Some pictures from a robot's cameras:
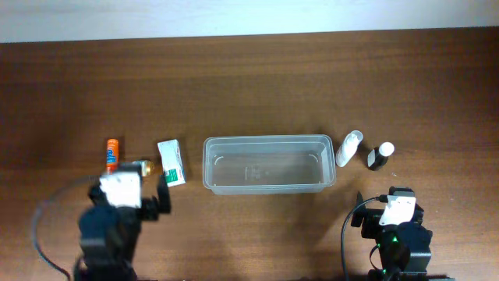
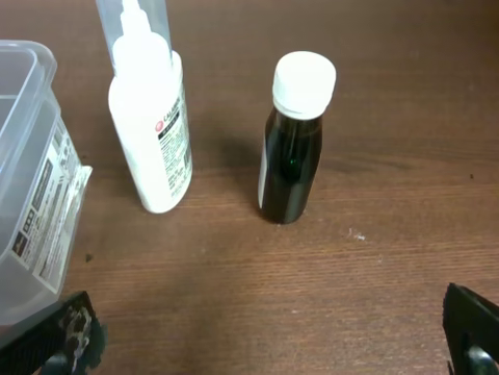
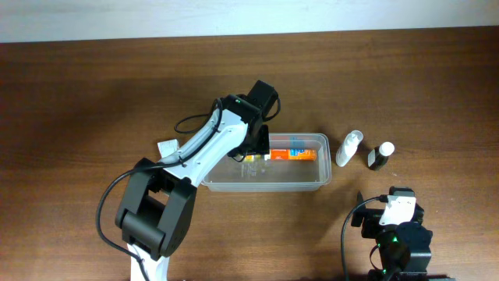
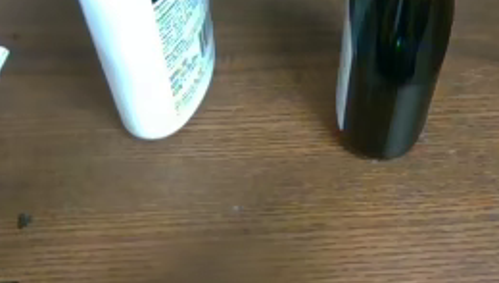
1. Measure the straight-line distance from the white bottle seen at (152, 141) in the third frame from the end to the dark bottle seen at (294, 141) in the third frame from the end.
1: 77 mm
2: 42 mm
1
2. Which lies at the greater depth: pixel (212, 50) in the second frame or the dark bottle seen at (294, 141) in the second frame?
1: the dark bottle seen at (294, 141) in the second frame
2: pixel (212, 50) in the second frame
2
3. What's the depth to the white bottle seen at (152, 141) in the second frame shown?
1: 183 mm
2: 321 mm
1
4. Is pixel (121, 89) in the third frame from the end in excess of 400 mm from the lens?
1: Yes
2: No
2
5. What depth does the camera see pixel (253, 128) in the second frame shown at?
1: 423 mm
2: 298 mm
2
